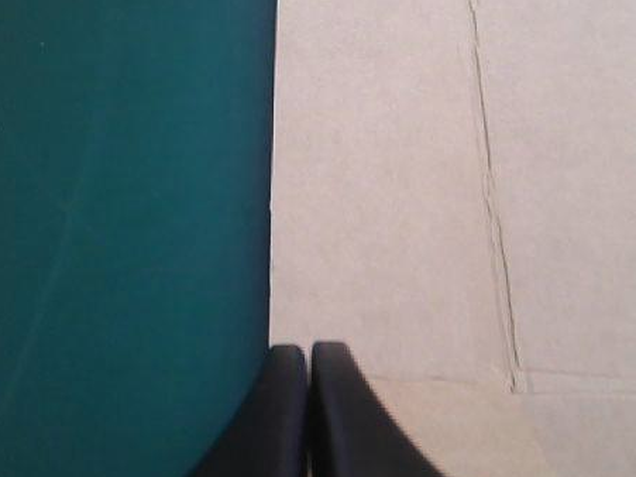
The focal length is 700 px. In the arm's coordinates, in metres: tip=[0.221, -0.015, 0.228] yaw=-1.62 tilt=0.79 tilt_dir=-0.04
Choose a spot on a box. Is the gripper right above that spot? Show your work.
Box: at (535, 161)
Where the gripper would land: (314, 469)
Error right in the image ≈ 0.102 m
Error up in the image ≈ 0.127 m
Image right, in the arm's axes = (cos(yaw), sin(yaw)) = (cos(-1.62), sin(-1.62)) = (-0.049, -0.999)
Image up, in the arm's axes = (-sin(yaw), cos(yaw)) = (0.999, -0.049)
Move = error right · image right + error up · image up = 0.102 · (-0.049, -0.999) + 0.127 · (0.999, -0.049) = (0.122, -0.108) m
Target = tip + move = (0.221, -0.015) + (0.122, -0.108) = (0.343, -0.123) m
Distance to move = √(0.122² + (-0.108)²) = 0.163 m
Lined up (within 0.02 m)? 0.163 ≥ 0.02, so no
